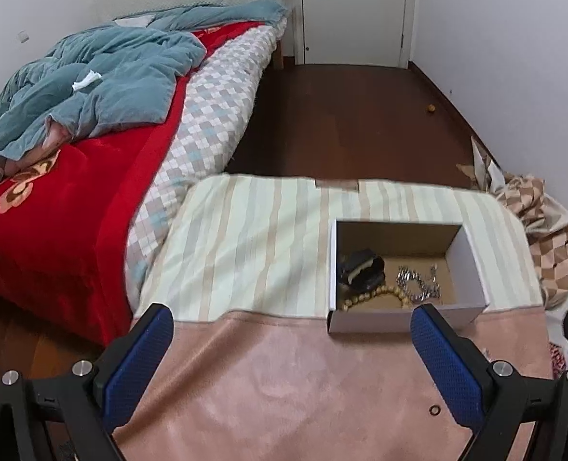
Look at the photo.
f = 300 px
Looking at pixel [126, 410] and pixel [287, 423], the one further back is pixel [287, 423].
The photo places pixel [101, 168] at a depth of 48.7 cm.
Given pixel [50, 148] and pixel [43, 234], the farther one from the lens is pixel [50, 148].
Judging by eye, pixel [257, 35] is 119.5 cm from the camera.
